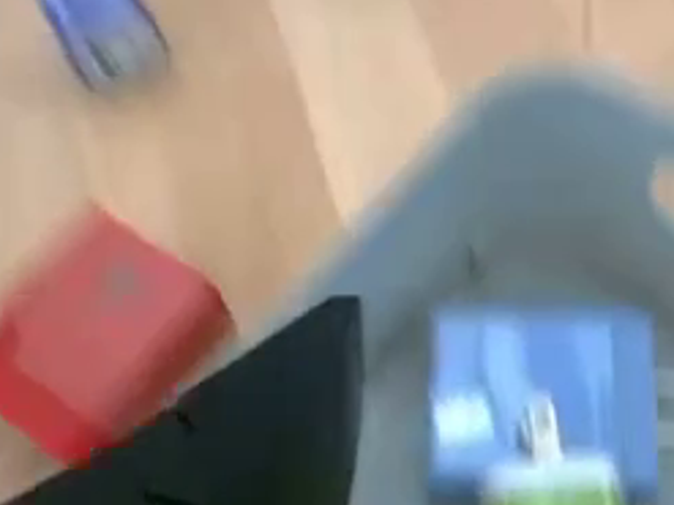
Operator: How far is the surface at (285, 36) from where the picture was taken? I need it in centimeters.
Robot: 29.5cm.
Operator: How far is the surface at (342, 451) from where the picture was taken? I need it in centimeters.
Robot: 9.3cm.
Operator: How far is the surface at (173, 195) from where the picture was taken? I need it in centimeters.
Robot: 27.2cm.
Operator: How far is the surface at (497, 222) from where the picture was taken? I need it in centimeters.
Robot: 24.8cm.
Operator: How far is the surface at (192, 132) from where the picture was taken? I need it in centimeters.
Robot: 28.1cm.
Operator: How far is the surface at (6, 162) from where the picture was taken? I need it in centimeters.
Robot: 28.1cm.
